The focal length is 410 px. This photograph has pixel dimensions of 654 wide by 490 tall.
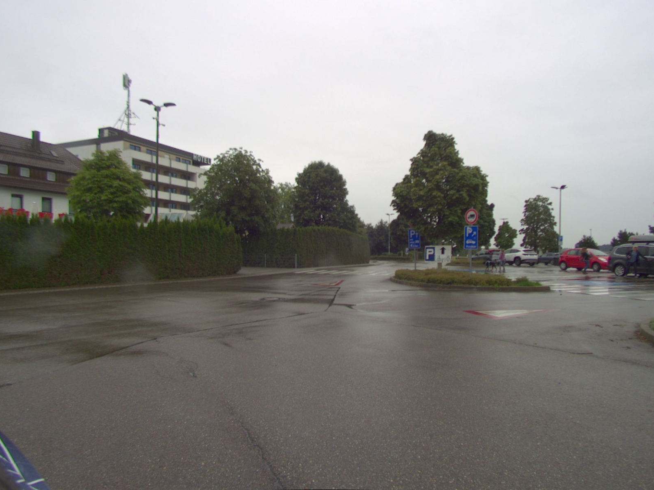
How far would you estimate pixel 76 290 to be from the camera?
16.8 m

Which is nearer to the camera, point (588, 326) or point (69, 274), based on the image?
point (588, 326)

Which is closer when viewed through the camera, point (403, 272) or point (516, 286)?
point (516, 286)

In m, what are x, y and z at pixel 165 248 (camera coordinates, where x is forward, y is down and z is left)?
(20.44, 0.18, 8.12)

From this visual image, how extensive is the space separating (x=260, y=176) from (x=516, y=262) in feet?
83.7

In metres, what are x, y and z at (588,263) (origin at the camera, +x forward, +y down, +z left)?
(26.80, 1.22, -17.14)

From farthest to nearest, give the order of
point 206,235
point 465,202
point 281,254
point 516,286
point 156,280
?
point 281,254 > point 206,235 > point 156,280 > point 465,202 > point 516,286

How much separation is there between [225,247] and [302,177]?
77.7ft

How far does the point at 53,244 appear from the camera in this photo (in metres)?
17.0

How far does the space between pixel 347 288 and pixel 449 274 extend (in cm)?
445

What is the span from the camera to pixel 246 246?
3069 cm

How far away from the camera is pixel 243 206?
96.9 feet

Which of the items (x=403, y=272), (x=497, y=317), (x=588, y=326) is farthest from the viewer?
(x=403, y=272)

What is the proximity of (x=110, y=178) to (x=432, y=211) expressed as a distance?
1642 centimetres

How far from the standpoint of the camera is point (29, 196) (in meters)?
37.6

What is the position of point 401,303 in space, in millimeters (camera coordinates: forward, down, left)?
(11284, 1578, -2069)

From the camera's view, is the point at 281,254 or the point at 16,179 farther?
the point at 16,179

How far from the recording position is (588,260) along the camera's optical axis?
23293 mm

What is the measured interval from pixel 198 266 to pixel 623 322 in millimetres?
18799

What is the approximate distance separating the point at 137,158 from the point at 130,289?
54.0 metres

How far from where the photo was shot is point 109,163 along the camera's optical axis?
2121 centimetres

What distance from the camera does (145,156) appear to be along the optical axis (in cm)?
6779

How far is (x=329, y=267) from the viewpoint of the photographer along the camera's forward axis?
3398 cm
